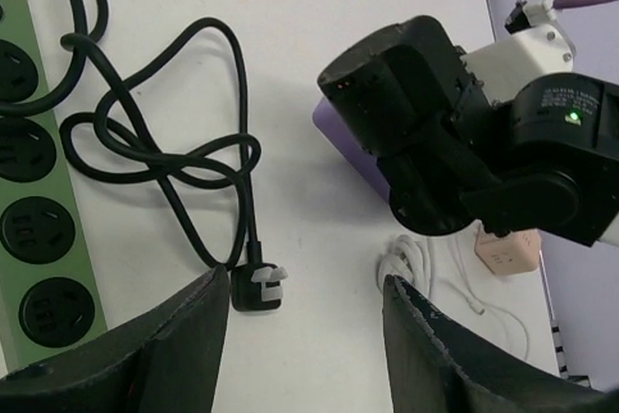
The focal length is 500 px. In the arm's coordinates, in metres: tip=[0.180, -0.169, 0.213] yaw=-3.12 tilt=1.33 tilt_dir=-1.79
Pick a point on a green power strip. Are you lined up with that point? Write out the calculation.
Green power strip: pixel (40, 278)
Where the gripper would land if lowered straight down: (68, 339)
Error right in the picture ~ -0.027 m
Error up in the picture ~ 0.026 m
Picture right, in the arm's axes = (cos(yaw), sin(yaw)) = (cos(-3.12), sin(-3.12)) = (-1.000, -0.022)
Picture up, in the arm's axes = (-sin(yaw), cos(yaw)) = (0.022, -1.000)
Move = error right * picture right + error up * picture up = -0.027 * (-1.000, -0.022) + 0.026 * (0.022, -1.000) = (0.028, -0.025) m
Goal = tip + move = (0.180, -0.169) + (0.028, -0.025) = (0.208, -0.194) m
Length of the move = sqrt(0.028**2 + (-0.025)**2) = 0.038 m
Lined up (within 0.02 m)? 0.038 >= 0.02, so no
